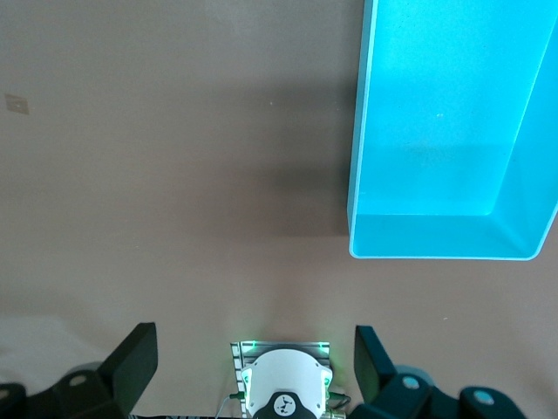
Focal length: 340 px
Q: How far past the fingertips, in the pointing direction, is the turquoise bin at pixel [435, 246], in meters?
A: About 0.281 m.
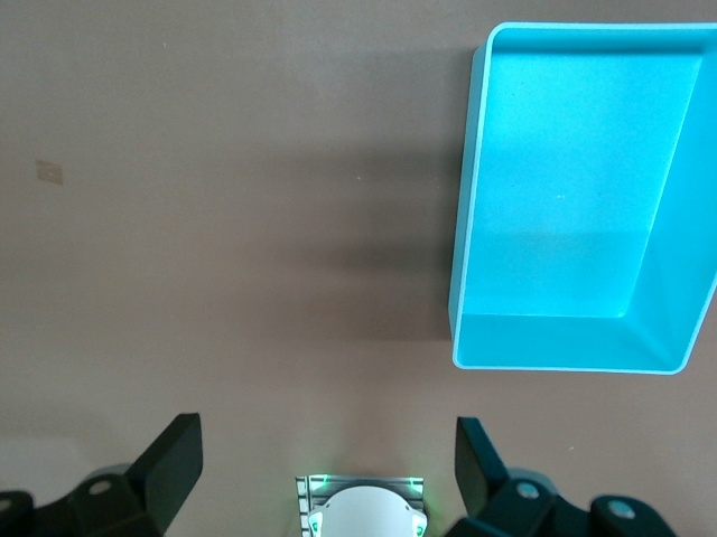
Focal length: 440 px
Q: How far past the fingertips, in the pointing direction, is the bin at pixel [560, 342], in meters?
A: About 0.315 m.
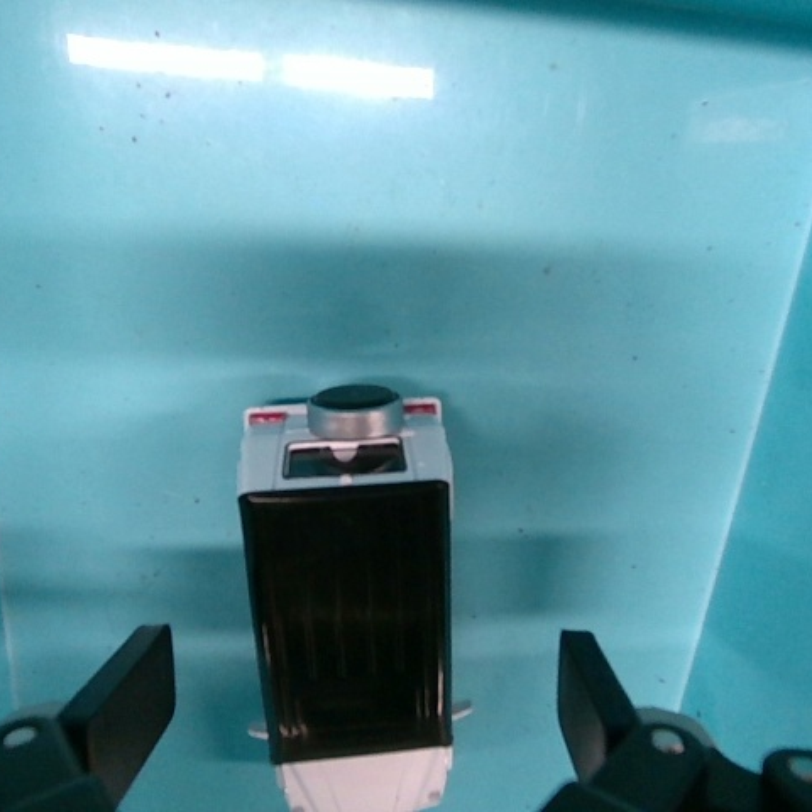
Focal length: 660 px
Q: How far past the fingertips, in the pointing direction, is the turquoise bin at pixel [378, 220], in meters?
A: About 0.013 m.
